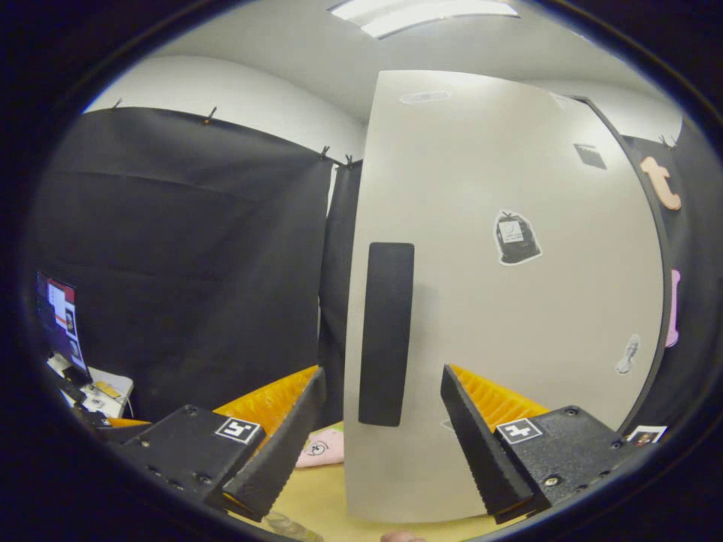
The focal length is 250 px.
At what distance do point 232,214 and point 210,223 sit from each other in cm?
10.1

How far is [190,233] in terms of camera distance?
2.561 ft

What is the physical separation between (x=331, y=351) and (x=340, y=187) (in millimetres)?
877

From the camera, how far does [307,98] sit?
150.2 cm

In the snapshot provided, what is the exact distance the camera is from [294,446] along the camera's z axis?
8.0cm

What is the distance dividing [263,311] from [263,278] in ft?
0.481

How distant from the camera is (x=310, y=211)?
106.0cm

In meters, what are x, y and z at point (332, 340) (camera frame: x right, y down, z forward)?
(-0.129, 0.342, 1.006)

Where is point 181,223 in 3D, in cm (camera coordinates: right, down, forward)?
(-73.2, -22.2, 76.5)

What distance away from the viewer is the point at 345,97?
63.14 inches

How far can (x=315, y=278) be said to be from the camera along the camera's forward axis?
3.445 ft

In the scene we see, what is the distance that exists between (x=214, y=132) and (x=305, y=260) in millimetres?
793

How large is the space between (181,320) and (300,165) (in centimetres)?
96.1

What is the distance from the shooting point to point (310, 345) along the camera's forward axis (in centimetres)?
100.3

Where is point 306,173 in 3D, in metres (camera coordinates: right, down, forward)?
(-0.271, -0.533, 1.065)

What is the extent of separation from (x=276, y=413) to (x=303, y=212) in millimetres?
1040

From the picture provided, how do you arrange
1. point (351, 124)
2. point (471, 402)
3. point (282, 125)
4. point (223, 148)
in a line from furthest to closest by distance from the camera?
point (351, 124)
point (282, 125)
point (223, 148)
point (471, 402)

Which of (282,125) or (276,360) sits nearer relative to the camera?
(276,360)

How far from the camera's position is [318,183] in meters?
1.096

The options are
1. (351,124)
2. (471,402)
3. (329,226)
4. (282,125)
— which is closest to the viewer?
(471,402)

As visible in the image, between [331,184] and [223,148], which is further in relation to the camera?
[331,184]

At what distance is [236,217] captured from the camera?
882 mm

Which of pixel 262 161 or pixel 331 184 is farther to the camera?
pixel 331 184
